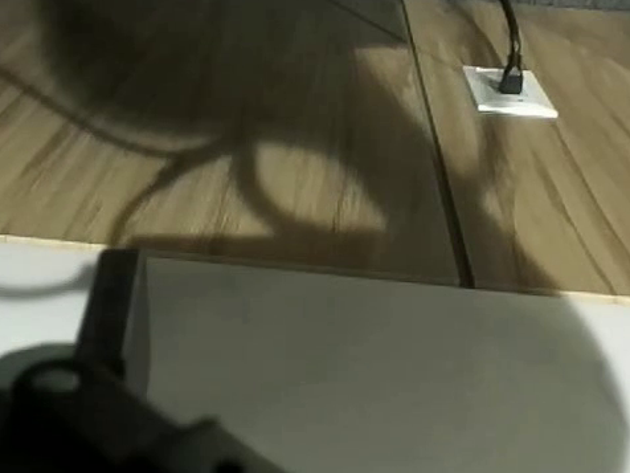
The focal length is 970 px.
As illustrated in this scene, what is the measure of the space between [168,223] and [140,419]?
0.668 meters

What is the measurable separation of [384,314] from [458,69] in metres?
0.562

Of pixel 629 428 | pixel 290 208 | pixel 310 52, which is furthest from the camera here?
pixel 310 52

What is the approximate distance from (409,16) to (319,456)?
36.80 inches

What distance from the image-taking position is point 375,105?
104.5cm

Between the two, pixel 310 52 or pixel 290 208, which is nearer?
pixel 290 208

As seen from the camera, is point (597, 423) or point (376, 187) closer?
point (597, 423)

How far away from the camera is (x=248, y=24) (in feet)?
4.198

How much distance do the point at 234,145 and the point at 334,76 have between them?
0.248 m

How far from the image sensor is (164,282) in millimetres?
689

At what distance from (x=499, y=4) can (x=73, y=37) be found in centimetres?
65.5

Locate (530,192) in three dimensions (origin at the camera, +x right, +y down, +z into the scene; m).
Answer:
(0.190, -0.040, 0.880)

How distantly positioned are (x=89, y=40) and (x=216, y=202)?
18.26 inches

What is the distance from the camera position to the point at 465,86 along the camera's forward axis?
1.122m

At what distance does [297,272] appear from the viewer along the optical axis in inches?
28.36

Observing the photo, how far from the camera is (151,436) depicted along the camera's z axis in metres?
0.098

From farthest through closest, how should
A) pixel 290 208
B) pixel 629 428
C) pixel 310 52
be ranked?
pixel 310 52 > pixel 290 208 > pixel 629 428

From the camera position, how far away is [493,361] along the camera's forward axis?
64.5 cm

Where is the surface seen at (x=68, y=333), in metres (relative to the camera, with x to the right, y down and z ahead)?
(-0.161, 0.063, 0.624)

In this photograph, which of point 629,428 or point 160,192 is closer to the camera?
point 629,428

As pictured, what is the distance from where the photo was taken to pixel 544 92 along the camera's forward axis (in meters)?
1.129

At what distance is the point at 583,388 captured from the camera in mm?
629

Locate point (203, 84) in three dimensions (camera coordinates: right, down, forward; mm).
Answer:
(-123, -168, 1053)
